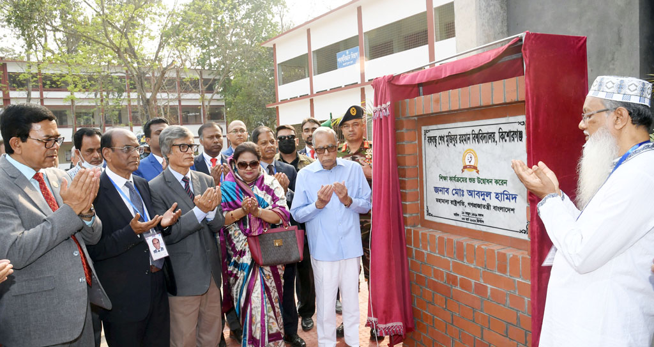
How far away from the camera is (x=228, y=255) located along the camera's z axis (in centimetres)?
398

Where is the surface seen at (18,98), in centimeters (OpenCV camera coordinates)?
(-2181, -532, 3025)

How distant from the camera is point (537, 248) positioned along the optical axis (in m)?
2.32

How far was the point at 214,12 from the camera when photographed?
50.5 feet

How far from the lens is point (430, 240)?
3197 mm

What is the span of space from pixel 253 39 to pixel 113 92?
9.98 metres

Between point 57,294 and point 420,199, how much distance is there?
2509 mm

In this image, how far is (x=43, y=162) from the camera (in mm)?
2467

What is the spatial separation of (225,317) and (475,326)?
281 cm

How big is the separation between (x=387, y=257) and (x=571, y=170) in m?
1.38

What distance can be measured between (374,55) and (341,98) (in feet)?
8.77

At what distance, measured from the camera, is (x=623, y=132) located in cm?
196

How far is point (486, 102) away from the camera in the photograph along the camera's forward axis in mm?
2609

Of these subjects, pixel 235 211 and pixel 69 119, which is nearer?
pixel 235 211

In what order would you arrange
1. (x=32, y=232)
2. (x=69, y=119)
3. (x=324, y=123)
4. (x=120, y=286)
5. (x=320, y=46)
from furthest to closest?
(x=69, y=119) → (x=320, y=46) → (x=324, y=123) → (x=120, y=286) → (x=32, y=232)

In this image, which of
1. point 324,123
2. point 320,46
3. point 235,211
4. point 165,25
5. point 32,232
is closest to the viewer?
point 32,232

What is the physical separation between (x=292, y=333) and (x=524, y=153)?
2855mm

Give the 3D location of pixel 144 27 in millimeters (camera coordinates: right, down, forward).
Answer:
(-5243, -4173, 12273)

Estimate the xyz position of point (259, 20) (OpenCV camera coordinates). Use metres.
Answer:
(-3.96, -9.02, 25.20)

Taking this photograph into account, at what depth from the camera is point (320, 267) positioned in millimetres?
3773

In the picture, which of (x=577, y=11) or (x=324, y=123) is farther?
(x=324, y=123)

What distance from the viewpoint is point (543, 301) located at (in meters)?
2.34
